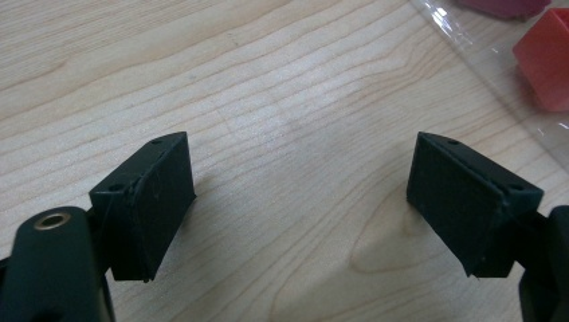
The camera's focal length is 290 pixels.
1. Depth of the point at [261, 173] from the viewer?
roughly 0.105 metres
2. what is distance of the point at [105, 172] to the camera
roughly 0.103 metres
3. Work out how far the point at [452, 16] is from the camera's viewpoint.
roughly 0.140 metres
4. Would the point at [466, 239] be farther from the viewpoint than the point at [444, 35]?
nope
